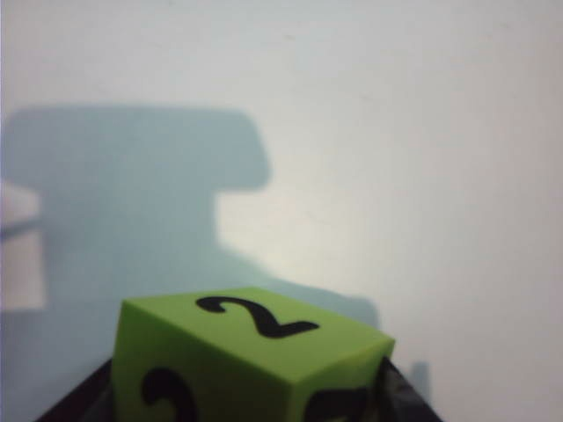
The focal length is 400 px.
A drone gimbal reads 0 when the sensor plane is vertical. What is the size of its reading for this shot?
82°

